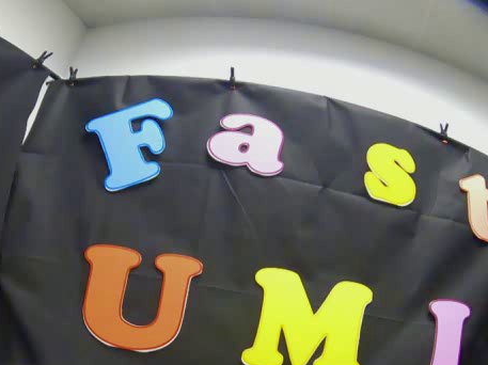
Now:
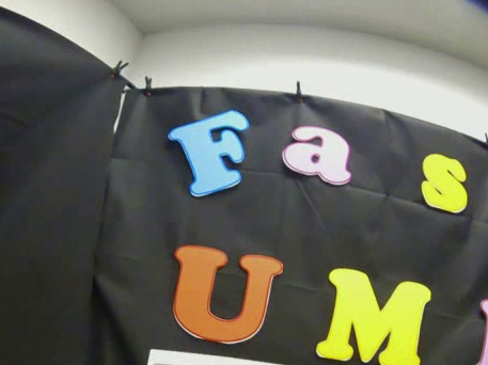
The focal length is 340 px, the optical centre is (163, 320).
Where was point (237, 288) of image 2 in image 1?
[152, 291]
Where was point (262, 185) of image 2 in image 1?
[182, 177]
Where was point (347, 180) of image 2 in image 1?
[279, 171]
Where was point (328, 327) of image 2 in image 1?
[254, 332]
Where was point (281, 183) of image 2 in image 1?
[204, 174]
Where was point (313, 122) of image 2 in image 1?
[245, 109]
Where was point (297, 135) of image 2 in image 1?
[225, 123]
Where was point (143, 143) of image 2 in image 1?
[60, 136]
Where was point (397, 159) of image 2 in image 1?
[338, 149]
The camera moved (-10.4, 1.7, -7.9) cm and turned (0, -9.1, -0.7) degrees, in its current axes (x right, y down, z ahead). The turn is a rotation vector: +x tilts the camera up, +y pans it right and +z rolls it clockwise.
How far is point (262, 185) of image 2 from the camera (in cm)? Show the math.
Match in image 1: (182, 177)
Lens distortion: too large to triangulate
Depth ≈ 94.2 cm
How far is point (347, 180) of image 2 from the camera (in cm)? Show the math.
Match in image 1: (279, 171)
Lens distortion: too large to triangulate
Depth ≈ 85.6 cm
